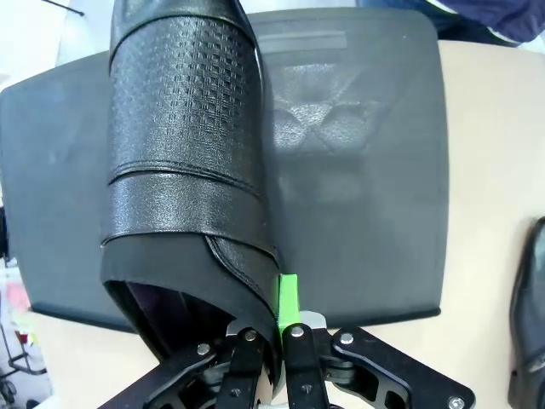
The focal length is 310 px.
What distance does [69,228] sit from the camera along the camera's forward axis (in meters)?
0.241

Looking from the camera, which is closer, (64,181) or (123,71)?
(123,71)

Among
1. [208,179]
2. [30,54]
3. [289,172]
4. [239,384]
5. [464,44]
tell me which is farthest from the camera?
[30,54]

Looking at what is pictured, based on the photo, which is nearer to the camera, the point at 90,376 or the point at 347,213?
the point at 347,213

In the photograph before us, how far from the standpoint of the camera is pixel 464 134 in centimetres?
29.2

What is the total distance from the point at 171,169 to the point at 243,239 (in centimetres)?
3.5

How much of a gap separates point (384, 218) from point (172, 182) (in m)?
0.168

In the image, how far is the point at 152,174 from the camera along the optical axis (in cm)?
9.9

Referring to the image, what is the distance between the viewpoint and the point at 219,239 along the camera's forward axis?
10.2cm

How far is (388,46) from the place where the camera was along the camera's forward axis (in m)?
0.192

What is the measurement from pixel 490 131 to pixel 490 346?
0.258 metres

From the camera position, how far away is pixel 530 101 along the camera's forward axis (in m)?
0.283

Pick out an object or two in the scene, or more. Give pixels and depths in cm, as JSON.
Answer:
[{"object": "stand", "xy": [358, 213], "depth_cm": 22.1}]

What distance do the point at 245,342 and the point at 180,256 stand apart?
0.123ft

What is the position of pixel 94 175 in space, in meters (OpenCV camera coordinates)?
(-0.150, -0.028, 0.227)

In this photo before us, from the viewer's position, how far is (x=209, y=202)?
0.337 ft

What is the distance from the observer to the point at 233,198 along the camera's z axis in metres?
0.109

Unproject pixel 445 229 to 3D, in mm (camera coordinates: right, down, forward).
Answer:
(136, 16, 220)
